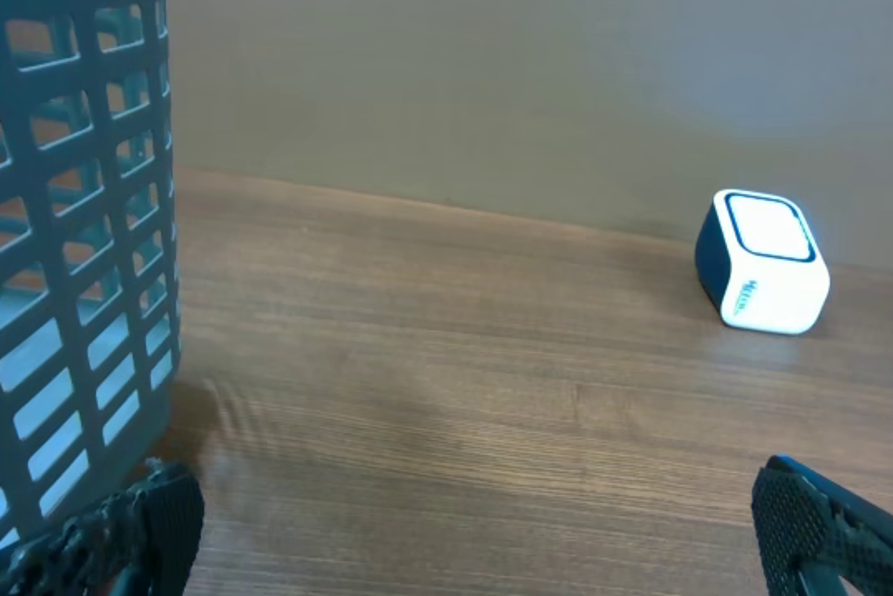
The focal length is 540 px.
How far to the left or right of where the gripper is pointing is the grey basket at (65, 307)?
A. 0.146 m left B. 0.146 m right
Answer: A. 0.146 m left
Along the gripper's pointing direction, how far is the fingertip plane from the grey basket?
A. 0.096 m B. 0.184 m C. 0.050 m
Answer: A. 0.096 m
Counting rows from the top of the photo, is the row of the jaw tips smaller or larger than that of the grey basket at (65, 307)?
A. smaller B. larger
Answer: B. larger
